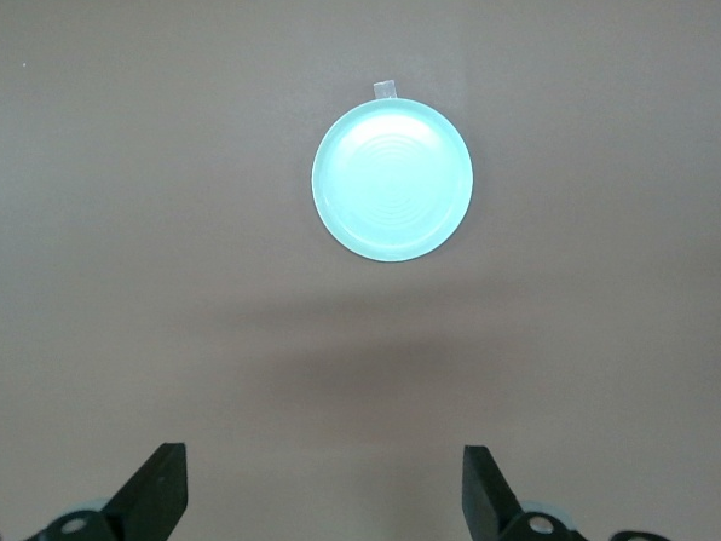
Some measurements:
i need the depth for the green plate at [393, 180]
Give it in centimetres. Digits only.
55.1
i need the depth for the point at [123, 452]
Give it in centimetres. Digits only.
63.1
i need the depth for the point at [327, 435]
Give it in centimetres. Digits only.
61.9
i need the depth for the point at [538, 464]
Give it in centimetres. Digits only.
62.1
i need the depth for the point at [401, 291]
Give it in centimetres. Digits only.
58.1
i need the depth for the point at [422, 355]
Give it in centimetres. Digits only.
59.6
